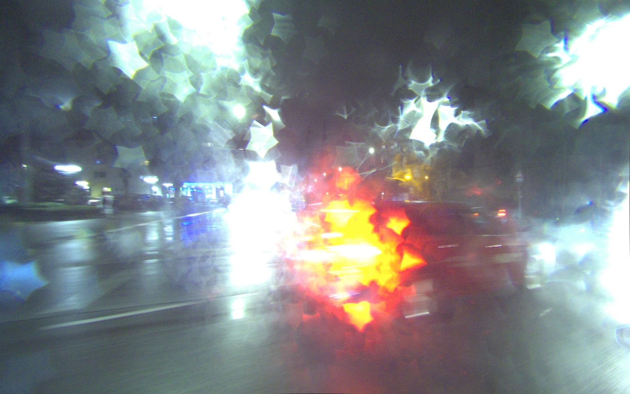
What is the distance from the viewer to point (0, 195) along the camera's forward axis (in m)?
23.7

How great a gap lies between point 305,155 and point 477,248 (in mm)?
24371

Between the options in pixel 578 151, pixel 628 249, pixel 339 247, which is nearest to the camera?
pixel 339 247

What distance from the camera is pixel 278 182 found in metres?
23.3

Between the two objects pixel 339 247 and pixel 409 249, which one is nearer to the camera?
pixel 339 247

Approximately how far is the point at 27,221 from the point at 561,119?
56772 millimetres

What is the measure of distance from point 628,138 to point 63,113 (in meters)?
79.8

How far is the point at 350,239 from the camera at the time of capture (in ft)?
11.9

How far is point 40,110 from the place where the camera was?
50.2m

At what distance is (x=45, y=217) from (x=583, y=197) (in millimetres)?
60662

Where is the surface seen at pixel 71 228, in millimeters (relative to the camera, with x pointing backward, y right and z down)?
(-15546, -11840, 1355)

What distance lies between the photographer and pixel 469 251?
4490 millimetres

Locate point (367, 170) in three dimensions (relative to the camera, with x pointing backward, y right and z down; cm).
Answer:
(-612, 96, -53)

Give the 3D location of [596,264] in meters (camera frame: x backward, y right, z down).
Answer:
(-7.43, 6.41, 1.44)

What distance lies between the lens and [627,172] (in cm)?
4671

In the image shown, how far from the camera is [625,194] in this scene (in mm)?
47074

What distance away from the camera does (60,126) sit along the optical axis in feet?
159

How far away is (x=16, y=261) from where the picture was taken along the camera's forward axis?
8.24m

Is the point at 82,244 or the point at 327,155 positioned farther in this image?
the point at 82,244

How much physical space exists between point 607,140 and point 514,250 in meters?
58.2

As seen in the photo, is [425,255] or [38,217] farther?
[38,217]

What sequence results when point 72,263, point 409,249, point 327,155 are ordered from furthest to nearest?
point 72,263 → point 327,155 → point 409,249

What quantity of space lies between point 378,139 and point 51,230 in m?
24.4
